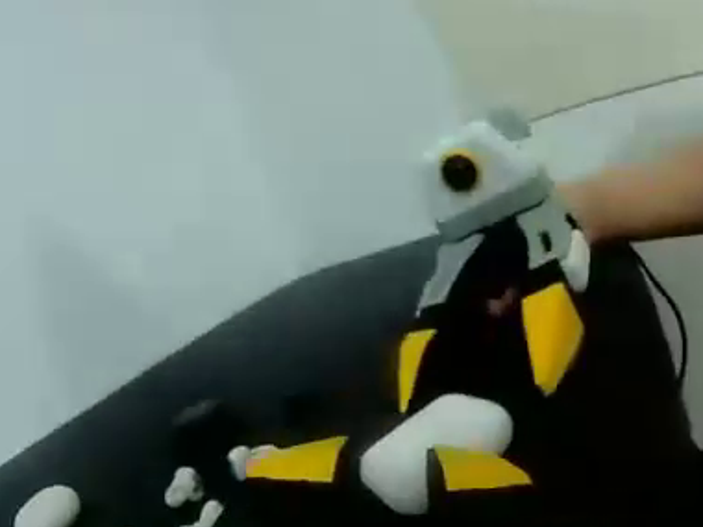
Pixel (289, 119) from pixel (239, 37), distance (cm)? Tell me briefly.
The distance is about 27.4 cm.
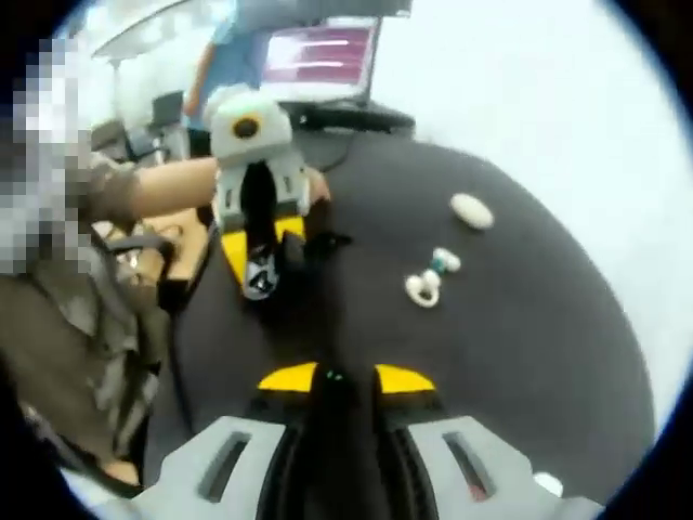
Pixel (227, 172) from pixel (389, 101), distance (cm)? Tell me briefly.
The distance is about 177.3 cm.
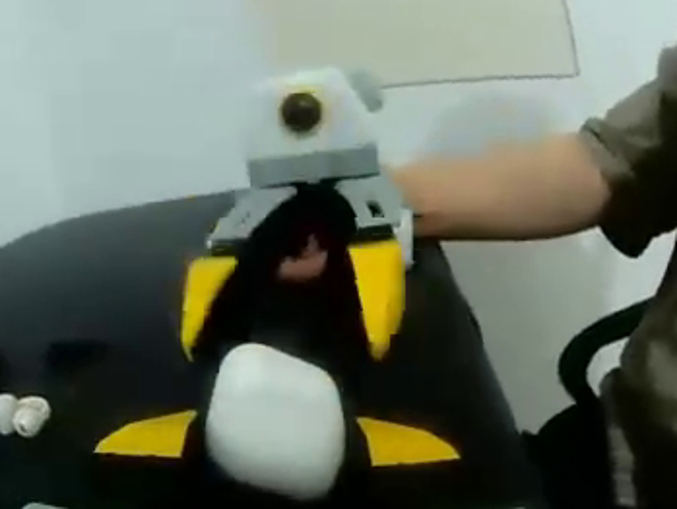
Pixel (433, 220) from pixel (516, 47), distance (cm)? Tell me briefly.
The distance is about 54.9 cm.
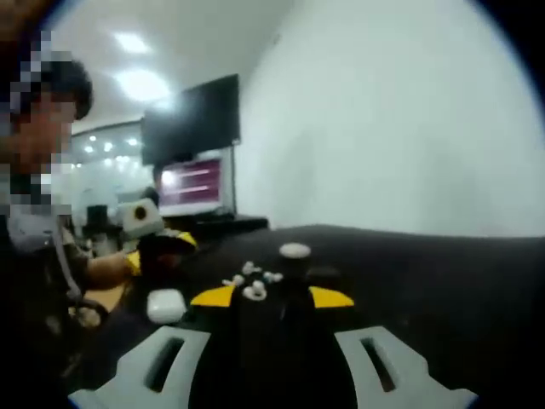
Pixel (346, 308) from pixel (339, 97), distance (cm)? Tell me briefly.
The distance is about 82.3 cm.
